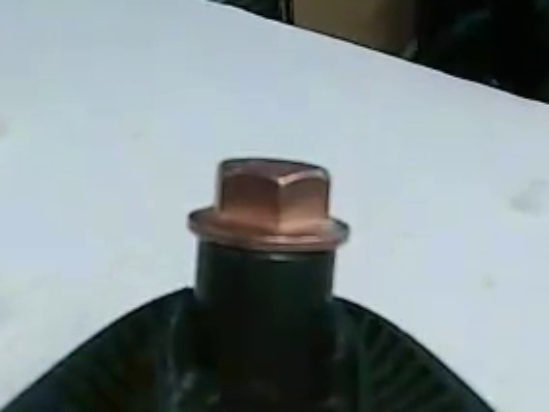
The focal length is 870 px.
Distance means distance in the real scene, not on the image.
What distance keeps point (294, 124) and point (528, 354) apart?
174mm

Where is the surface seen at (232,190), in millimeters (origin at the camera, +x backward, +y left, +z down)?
(-122, 6, -2)

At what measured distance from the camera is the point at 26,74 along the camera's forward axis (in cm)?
45.2

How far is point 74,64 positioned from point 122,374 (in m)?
0.378

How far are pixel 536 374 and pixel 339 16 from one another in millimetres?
1189

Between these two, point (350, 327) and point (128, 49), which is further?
point (128, 49)

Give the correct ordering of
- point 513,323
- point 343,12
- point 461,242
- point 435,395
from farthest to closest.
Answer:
point 343,12
point 461,242
point 513,323
point 435,395

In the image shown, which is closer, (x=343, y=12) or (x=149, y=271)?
(x=149, y=271)

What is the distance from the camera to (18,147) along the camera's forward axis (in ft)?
1.294

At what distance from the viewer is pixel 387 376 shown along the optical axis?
112mm

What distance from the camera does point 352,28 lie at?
58.23 inches

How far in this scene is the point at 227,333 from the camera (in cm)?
12.2

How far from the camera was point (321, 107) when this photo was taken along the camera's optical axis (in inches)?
17.48

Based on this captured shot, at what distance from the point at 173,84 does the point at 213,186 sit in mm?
103

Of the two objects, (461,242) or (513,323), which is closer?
(513,323)

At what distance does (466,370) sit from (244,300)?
0.193 metres

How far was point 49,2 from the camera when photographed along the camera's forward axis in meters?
0.533

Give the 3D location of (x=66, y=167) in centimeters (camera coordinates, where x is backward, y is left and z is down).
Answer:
(-38.4, 9.1, -1.7)

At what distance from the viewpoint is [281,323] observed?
12.1 cm

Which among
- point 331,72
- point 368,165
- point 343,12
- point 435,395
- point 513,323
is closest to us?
point 435,395

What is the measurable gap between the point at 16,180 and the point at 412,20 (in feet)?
4.636

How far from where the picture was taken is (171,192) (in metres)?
0.373

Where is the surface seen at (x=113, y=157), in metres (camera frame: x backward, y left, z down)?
(-0.393, 0.072, -0.022)
